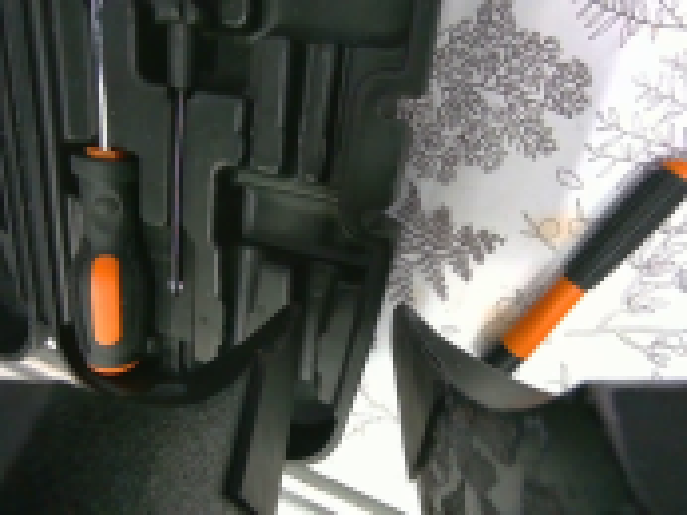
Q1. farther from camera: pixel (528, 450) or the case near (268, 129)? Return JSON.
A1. {"answer": "case near (268, 129)"}

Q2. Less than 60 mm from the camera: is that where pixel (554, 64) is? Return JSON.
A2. {"answer": false}

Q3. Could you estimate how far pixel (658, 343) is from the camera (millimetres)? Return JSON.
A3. {"answer_mm": 145}

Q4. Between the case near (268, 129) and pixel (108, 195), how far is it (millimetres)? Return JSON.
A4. {"answer_mm": 71}

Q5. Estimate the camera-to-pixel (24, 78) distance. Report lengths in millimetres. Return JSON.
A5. {"answer_mm": 156}

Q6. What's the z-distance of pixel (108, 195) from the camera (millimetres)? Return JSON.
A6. {"answer_mm": 160}

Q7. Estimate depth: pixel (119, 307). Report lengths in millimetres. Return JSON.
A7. {"answer_mm": 171}

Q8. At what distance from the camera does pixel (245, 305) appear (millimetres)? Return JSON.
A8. {"answer_mm": 163}

